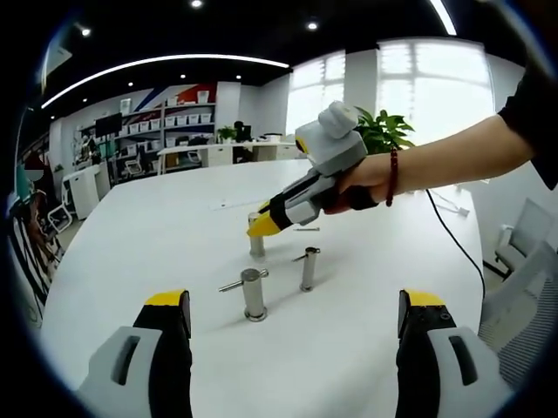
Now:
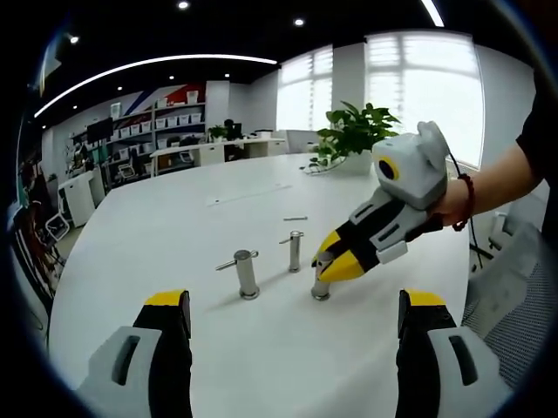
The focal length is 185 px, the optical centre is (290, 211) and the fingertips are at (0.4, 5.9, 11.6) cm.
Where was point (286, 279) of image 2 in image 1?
[297, 298]
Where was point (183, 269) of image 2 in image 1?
[185, 273]
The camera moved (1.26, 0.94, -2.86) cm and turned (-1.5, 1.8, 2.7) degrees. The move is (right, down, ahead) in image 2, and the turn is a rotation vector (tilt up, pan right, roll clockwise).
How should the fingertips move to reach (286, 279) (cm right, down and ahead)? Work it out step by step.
Match in image 1: (297, 298)
Lens distortion: too large to triangulate
Depth by eye ≈ 24.4 cm
Right of the camera ≈ -0.6 cm
Down from the camera ≈ 9.4 cm
From the fingertips = (right, down, depth) - fingertips = (-0.6, 9.4, 24.4) - (0.4, 5.9, 11.6) = (-1.0, 3.5, 12.8) cm
Between the fingers? no
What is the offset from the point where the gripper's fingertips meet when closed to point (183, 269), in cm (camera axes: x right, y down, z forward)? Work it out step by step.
Match in image 1: (185, 273)
Lens distortion: too large to triangulate
Depth by eye ≈ 24.3 cm
Right of the camera ≈ -16.6 cm
Down from the camera ≈ 9.0 cm
From the fingertips = (right, down, depth) - fingertips = (-16.6, 9.0, 24.3) - (0.4, 5.9, 11.6) = (-17.0, 3.1, 12.7) cm
Between the fingers? no
